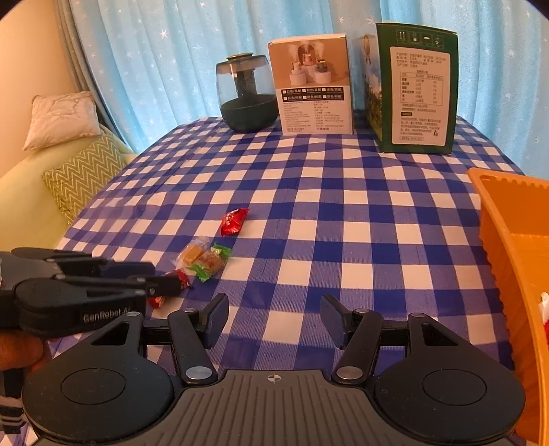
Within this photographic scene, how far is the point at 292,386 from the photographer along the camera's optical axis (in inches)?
2.07

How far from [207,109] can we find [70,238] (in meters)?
0.731

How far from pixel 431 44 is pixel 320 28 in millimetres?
473

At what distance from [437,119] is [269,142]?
11.43 inches

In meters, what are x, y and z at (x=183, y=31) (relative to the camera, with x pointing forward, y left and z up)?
(0.637, 0.313, 0.715)

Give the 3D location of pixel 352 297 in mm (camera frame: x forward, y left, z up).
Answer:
(199, -64, -49)

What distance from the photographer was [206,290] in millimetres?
229

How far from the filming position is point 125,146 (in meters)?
1.156

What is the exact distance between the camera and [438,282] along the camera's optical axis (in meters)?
0.189

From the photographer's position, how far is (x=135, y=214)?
1.129ft

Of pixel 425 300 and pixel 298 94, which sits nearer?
pixel 425 300

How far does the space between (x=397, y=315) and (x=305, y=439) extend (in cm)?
16.9

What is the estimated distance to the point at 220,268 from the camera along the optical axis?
245 millimetres

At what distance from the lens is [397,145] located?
13.38 inches

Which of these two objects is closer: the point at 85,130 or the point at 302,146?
the point at 302,146

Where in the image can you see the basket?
(507, 240)

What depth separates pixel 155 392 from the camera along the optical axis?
0.046 meters

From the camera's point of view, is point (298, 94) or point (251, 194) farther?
point (298, 94)
